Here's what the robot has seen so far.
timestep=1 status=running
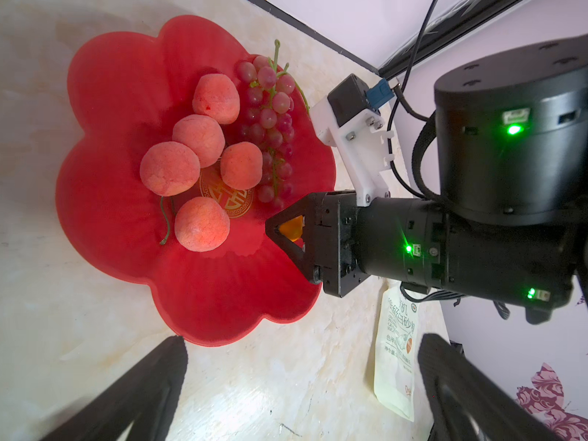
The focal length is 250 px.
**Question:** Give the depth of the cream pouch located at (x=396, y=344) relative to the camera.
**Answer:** ~41.3 cm.

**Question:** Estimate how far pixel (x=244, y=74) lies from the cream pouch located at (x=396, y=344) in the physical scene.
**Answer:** ~43.1 cm.

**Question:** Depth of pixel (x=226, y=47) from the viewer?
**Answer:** ~22.3 cm.

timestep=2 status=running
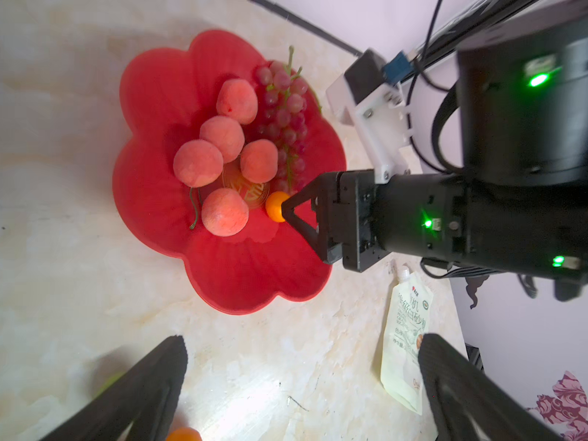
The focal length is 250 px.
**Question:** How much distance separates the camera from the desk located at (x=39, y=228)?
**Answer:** ~17.0 cm.

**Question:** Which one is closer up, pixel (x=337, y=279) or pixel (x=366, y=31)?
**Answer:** Pixel (x=337, y=279).

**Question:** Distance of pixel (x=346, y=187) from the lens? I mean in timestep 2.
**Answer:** ~16.4 cm.

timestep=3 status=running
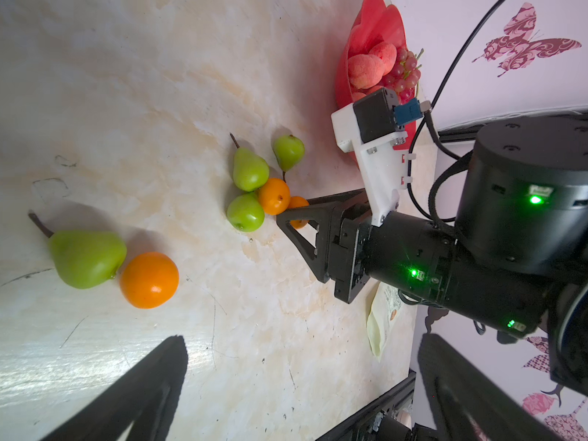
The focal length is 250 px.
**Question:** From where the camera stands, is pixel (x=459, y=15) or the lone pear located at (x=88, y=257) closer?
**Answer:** The lone pear located at (x=88, y=257).

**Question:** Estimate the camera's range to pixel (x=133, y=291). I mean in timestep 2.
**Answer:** ~19.9 cm.

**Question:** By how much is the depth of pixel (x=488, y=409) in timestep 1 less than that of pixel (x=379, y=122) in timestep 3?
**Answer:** 11.3 cm.

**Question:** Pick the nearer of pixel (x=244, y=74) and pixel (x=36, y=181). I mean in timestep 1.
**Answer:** Pixel (x=36, y=181).

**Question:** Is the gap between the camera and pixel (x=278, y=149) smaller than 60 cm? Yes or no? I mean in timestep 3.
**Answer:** Yes.

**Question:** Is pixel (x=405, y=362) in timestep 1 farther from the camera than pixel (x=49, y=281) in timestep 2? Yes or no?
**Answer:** Yes.

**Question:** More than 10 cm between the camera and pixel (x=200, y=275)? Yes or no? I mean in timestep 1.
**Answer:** Yes.

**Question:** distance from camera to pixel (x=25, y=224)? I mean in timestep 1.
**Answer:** ~15.3 cm.

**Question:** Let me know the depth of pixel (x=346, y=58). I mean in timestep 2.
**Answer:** ~47.4 cm.

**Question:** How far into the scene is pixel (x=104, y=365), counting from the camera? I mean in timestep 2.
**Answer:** ~18.2 cm.

